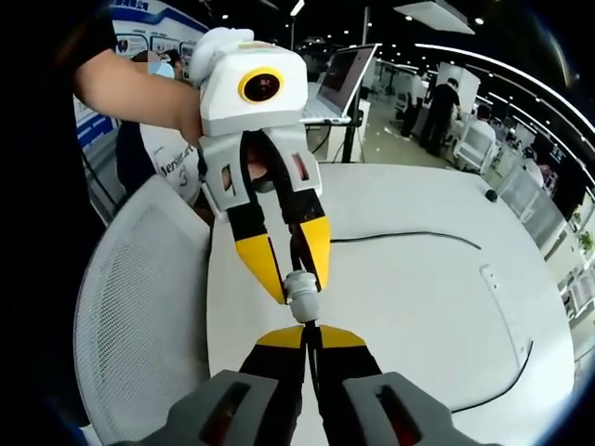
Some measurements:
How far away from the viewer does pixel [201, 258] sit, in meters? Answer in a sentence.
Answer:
In camera coordinates, pixel [201, 258] has a depth of 0.328 meters.
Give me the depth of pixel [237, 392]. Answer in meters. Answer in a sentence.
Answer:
The z-distance from the camera to pixel [237, 392] is 0.044 meters.
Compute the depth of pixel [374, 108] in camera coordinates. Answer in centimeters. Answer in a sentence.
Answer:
From the lens, pixel [374, 108] is about 395.9 centimeters away.
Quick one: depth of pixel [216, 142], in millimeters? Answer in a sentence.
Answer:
In camera coordinates, pixel [216, 142] has a depth of 113 millimeters.
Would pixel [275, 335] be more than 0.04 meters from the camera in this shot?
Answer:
Yes
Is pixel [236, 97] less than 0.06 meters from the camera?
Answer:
No
